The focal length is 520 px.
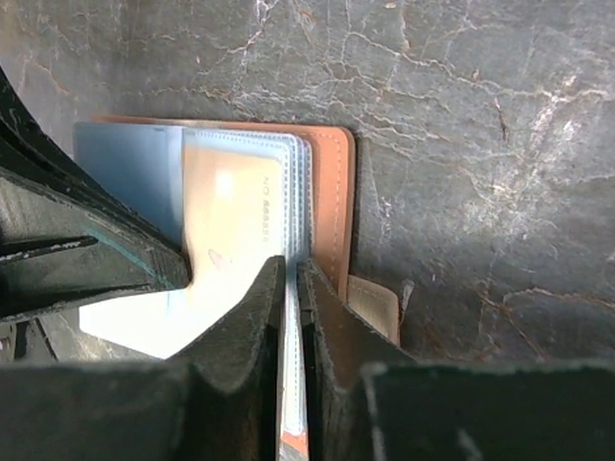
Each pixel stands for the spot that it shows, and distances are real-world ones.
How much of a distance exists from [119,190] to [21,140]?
46 mm

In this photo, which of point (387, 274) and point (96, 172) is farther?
point (96, 172)

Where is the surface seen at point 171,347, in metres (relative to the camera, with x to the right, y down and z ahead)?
(-0.056, 0.048, 0.211)

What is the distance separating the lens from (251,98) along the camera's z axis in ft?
0.552

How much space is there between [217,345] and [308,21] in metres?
0.100

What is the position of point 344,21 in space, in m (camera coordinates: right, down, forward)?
(0.010, -0.057, 0.136)

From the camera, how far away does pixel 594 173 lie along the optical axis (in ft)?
0.325

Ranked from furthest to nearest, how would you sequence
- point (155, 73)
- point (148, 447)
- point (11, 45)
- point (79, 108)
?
point (11, 45) → point (79, 108) → point (155, 73) → point (148, 447)

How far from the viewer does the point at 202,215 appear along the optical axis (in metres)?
0.184

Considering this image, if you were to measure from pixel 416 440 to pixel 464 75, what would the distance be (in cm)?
10.0

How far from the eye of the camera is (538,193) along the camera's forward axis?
4.22 inches

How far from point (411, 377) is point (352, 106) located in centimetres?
11.4

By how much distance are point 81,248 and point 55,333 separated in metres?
0.202

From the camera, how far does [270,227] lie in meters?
0.160

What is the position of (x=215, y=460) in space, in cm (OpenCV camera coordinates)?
(-0.8, 2.0, 4.4)

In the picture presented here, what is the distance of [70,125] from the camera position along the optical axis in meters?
0.284

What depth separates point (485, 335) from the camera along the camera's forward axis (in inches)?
4.75

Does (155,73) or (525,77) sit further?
(155,73)

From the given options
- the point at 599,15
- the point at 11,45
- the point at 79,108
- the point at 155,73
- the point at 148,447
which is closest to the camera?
the point at 148,447

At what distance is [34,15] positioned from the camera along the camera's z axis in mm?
303

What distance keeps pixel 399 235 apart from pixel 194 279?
3.54 inches

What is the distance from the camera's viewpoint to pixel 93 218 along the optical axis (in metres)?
0.180

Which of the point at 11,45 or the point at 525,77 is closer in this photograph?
the point at 525,77
